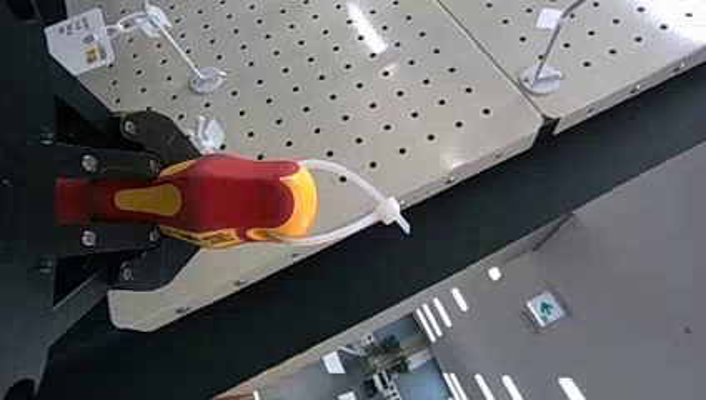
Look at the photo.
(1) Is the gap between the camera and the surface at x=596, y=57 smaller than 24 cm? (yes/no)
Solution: No.
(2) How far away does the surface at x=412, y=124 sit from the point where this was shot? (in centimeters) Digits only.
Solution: 33.1
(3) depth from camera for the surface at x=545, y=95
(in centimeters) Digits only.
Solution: 32.8
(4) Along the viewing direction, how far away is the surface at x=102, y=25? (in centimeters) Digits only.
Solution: 30.1
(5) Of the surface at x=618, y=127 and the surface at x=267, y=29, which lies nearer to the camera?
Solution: surface at x=618, y=127
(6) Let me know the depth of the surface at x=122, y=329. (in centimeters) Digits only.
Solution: 30.3
